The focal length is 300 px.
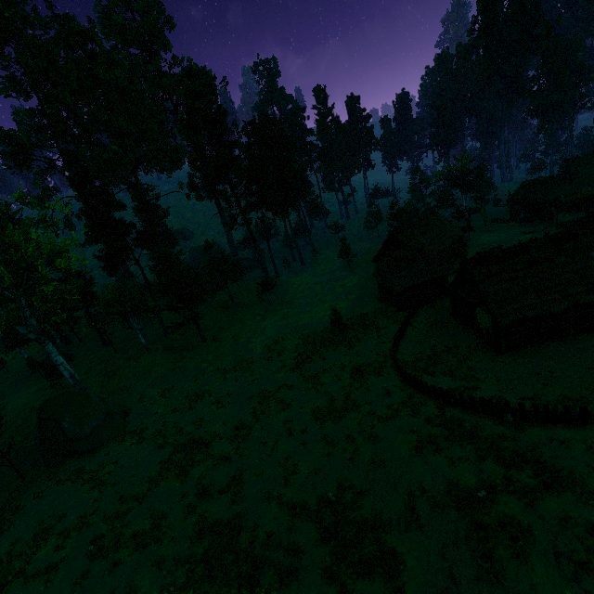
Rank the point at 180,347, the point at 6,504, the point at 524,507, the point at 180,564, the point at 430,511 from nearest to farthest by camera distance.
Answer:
the point at 524,507, the point at 430,511, the point at 180,564, the point at 6,504, the point at 180,347

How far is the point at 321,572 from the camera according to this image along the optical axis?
13852 millimetres

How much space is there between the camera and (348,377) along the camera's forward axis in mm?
27281

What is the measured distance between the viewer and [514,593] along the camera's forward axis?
35.5 ft

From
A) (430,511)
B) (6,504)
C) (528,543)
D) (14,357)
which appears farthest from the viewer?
(14,357)

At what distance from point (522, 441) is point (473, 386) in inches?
266

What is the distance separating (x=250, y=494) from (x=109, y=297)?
103 feet

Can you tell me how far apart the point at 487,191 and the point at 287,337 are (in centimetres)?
6476

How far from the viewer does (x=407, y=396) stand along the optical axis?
71.5 feet

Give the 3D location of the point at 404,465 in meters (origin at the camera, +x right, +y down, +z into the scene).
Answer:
(5.95, 9.35, 16.48)

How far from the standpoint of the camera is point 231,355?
38500mm

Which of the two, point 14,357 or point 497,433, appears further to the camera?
point 14,357

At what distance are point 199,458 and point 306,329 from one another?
65.7 feet

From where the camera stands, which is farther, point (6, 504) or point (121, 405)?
point (121, 405)

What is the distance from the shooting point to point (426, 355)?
28.6 metres

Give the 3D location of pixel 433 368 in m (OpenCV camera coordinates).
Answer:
(12.42, 6.44, 26.95)

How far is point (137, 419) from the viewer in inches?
1220

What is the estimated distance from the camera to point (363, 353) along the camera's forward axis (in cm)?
3012

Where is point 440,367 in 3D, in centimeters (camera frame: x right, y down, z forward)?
(1295, 633, 2683)

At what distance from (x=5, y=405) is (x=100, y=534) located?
31.3 meters

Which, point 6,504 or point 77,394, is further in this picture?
point 77,394

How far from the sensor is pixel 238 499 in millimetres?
18594

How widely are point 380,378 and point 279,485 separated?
38.4 feet
